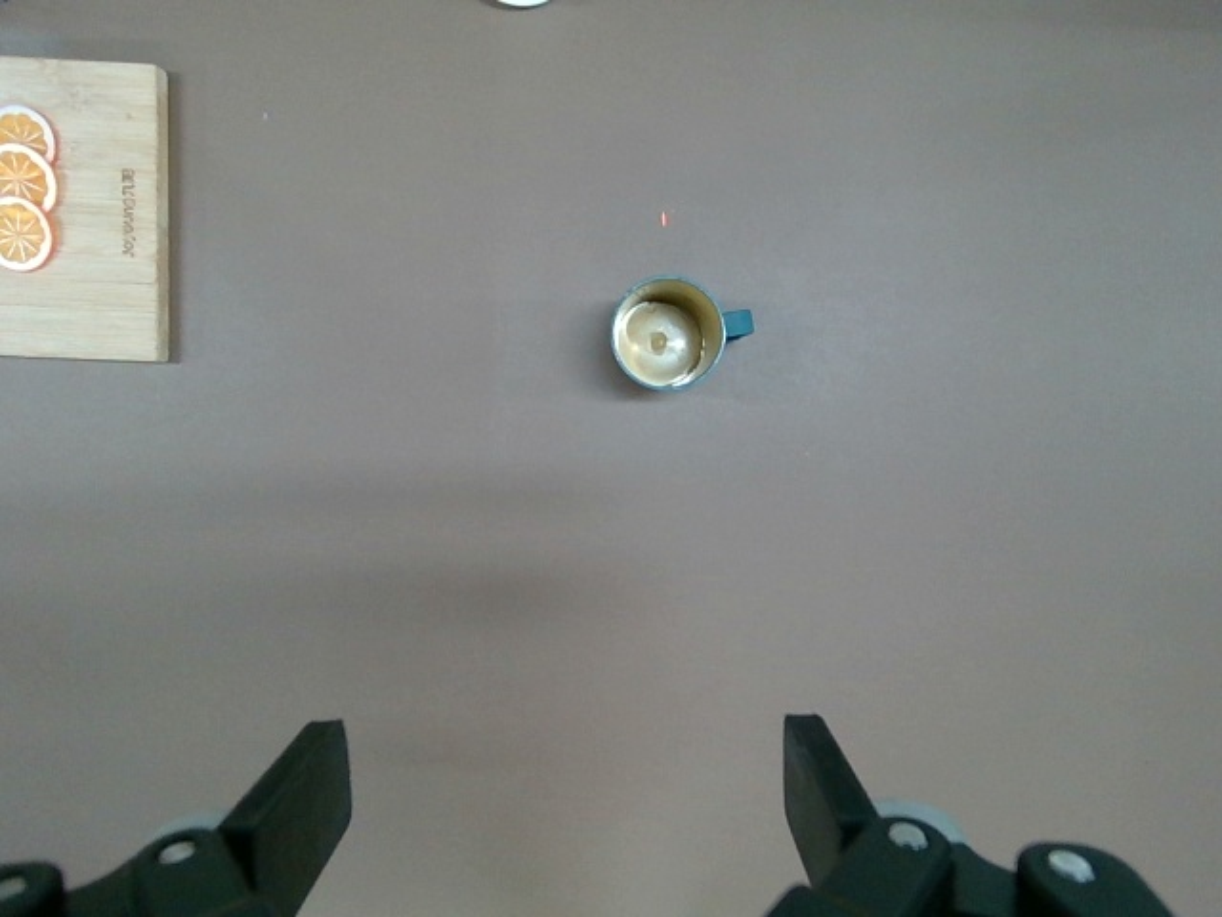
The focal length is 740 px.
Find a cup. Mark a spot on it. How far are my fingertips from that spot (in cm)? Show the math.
Where the fingertips would meet: pixel (567, 730), depth ≈ 16.4 cm
Cup: pixel (673, 333), depth ≈ 60.9 cm
Ahead = object depth - fingertip depth = 60.9 - 16.4 = 44.5 cm
Right of the fingertips ≈ 5.8 cm
Down from the fingertips ≈ -16.5 cm
Distance = √(ahead² + right² + down²) = √(44.5² + 5.8² + (-16.5)²) = 47.8 cm
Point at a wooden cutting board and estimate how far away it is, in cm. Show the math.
Pixel: (96, 304)
Edge pixels: (84, 62), (84, 358)
Size in the image = 358 - 62 = 296 px
Physical size ≈ 23.2 cm
Depth = focal length × physical size / size in the image = 740 × 23.2 / 296 = 58.0 cm
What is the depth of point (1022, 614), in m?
0.64
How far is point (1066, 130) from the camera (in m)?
0.60
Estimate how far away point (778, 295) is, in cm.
61.3
